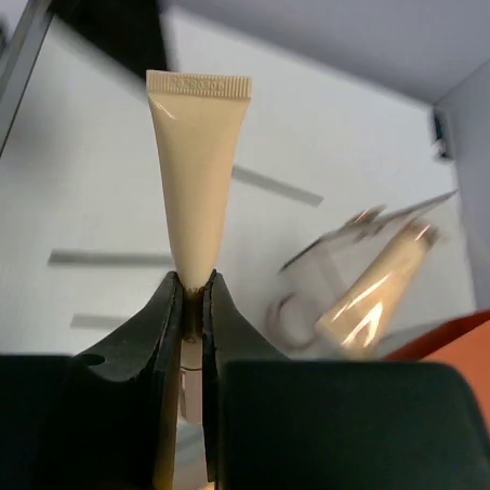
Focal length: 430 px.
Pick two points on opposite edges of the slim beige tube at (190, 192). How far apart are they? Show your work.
Real span ≈ 6.3 cm
Edge pixels: (184, 285), (199, 75)
Span in the image = √((199 - 184)² + (285 - 75)²) = 211 px
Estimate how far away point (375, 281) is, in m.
0.360
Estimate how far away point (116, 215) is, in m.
0.502
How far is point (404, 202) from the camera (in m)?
0.673
